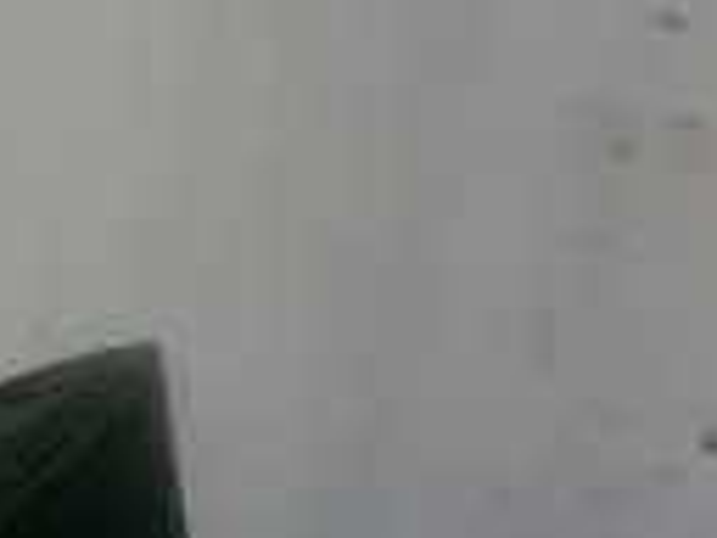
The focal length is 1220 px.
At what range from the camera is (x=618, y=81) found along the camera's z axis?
284 millimetres

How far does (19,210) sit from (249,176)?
6.4 centimetres

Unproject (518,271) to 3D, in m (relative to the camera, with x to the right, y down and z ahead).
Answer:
(0.040, 0.001, 0.299)

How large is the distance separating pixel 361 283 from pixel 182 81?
0.066 meters

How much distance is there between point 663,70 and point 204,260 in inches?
4.97

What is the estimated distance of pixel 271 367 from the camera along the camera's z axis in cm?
32.5

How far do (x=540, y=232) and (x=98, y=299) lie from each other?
11.9cm

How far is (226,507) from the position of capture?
0.336 meters

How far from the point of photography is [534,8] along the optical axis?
288 mm

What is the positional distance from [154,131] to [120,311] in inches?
1.89

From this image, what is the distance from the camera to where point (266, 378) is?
32.6cm

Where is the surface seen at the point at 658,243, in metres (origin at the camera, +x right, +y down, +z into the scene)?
(0.072, -0.006, 0.287)

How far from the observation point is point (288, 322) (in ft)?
1.055

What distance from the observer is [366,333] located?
31.5 centimetres

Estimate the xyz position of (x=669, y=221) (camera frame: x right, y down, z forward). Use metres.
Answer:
(0.074, -0.012, 0.285)

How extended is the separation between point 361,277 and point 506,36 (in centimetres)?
7.0

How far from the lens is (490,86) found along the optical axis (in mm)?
295

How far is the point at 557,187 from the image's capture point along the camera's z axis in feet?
0.961
